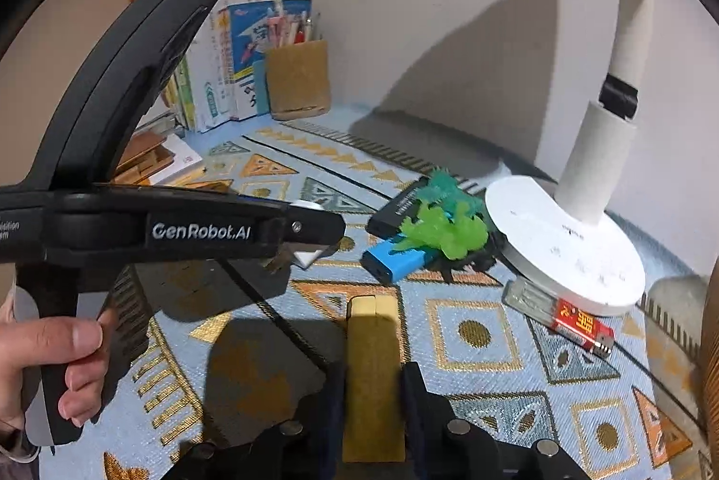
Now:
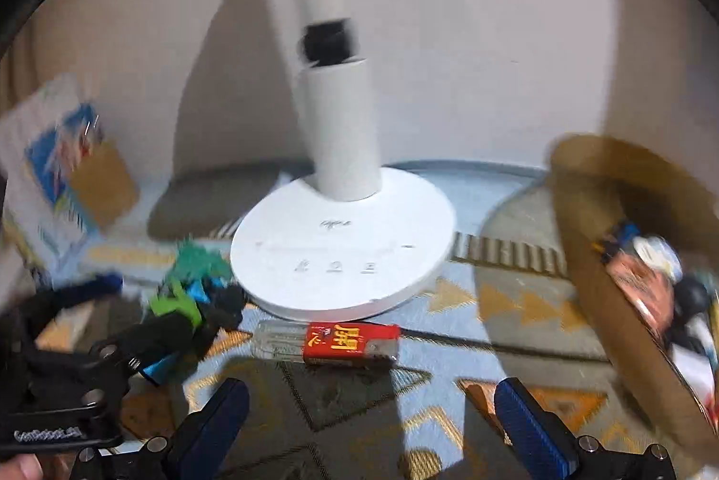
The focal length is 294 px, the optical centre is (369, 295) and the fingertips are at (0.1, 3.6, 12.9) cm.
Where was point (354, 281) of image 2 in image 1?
[593, 284]
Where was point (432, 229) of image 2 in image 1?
[632, 276]
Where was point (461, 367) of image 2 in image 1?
[635, 380]
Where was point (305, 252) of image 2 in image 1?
[556, 241]
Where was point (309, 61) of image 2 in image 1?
[599, 100]
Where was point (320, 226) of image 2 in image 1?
[562, 228]
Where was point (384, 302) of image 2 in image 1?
[607, 309]
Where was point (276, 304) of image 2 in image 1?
[541, 269]
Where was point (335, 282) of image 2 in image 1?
[580, 277]
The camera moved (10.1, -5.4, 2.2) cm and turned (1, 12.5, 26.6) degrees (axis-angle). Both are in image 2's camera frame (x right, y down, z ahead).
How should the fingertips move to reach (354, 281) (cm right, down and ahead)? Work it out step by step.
Same point in image 1: (593, 284)
Lens distortion: too large to triangulate
Depth by eye ≈ 15.5 cm
Right of the camera = (x − centre x) × depth ÷ focal length = (354 − 369) × 15.5 ÷ 294 = -0.8 cm
Down from the camera = (y − centre y) × depth ÷ focal length = (281 − 295) × 15.5 ÷ 294 = -0.7 cm
From the fingertips = (right, down, depth) − fingertips = (-0.8, -0.7, 15.5) − (0.1, 3.6, 12.9) = (-0.9, -4.3, 2.6) cm
Between the fingers? no
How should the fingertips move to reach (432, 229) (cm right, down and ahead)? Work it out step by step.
Same point in image 1: (632, 276)
Lens distortion: too large to triangulate
Depth by eye ≈ 17.6 cm
Right of the camera ≈ 3.9 cm
Down from the camera ≈ -4.1 cm
From the fingertips = (right, down, depth) − fingertips = (3.9, -4.1, 17.6) − (0.1, 3.6, 12.9) = (3.8, -7.7, 4.7) cm
Between the fingers? no
